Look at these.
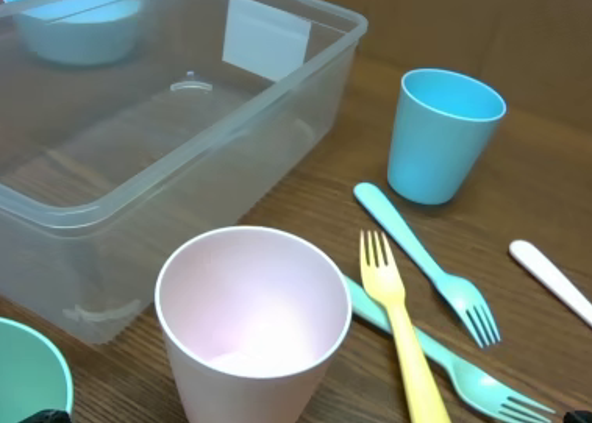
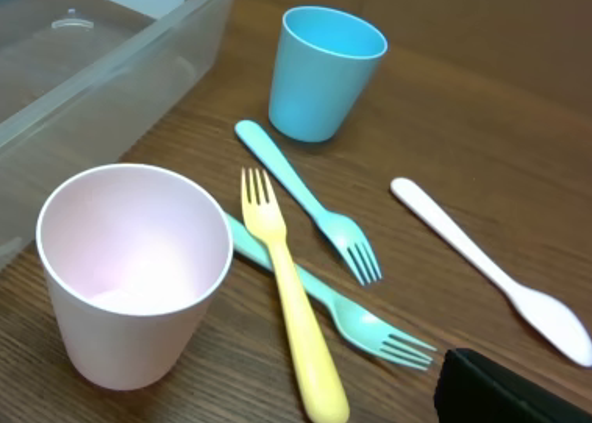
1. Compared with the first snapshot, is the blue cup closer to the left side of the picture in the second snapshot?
Yes.
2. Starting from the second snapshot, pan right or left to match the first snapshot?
Left.
